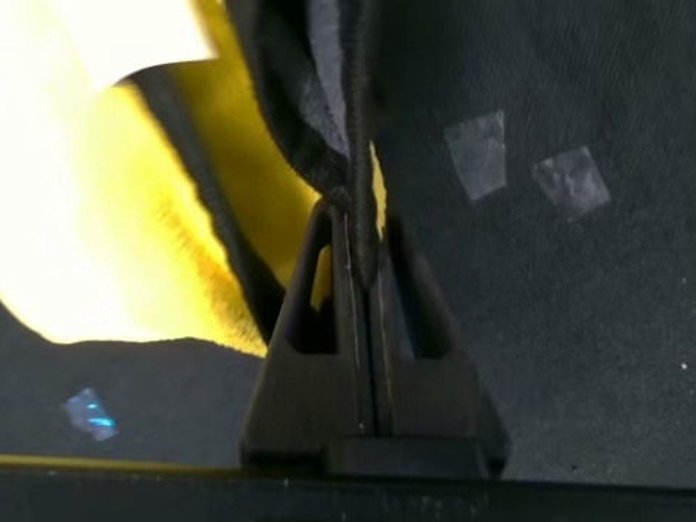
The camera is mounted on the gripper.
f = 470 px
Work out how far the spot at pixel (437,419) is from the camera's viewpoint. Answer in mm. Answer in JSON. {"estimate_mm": 77}
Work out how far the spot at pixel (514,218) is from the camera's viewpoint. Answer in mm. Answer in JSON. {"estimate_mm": 183}
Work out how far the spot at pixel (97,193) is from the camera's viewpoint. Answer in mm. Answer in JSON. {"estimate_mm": 163}
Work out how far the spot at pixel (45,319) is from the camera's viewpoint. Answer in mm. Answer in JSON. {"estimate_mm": 175}
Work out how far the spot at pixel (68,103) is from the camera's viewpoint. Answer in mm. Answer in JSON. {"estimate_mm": 156}
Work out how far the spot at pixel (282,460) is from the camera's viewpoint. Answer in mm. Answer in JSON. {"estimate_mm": 71}
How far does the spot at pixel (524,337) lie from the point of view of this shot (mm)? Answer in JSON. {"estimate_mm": 197}
